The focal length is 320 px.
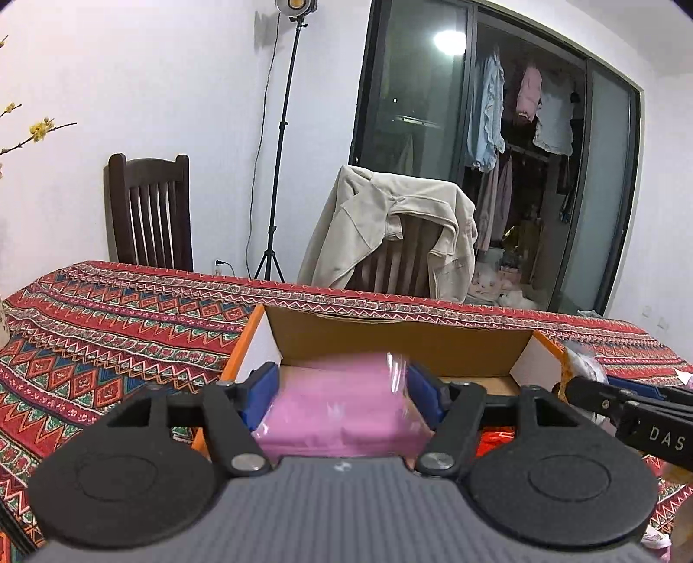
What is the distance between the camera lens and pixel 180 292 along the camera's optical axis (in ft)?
1.580

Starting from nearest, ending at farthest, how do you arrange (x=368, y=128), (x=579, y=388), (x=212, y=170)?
(x=579, y=388)
(x=212, y=170)
(x=368, y=128)

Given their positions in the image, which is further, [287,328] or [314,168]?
[314,168]

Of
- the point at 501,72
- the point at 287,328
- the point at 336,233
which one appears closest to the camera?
the point at 287,328

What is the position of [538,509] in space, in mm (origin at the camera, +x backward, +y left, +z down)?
(-39, -34, 38)

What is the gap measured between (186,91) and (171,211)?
0.412m

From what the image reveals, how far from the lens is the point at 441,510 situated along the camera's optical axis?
0.045 meters

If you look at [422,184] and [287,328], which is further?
[422,184]

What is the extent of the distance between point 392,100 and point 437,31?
0.608m

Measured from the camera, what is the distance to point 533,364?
0.332 meters

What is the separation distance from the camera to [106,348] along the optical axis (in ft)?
0.989

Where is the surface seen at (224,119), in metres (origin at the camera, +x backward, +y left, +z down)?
(-1.167, 0.502, -0.712)

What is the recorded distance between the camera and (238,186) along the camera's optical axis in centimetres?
145.2

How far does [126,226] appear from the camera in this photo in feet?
2.084

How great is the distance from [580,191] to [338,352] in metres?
2.428

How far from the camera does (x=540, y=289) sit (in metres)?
3.138

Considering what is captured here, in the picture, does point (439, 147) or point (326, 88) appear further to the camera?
point (439, 147)

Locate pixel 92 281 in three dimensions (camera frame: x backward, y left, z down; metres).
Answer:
(-0.454, 0.451, -0.012)

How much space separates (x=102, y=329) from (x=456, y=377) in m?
0.453

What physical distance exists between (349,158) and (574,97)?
243.8 cm

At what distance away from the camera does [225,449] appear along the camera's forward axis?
0.207 feet

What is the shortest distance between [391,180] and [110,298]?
3.008 feet

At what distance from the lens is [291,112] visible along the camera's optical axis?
1.513 m
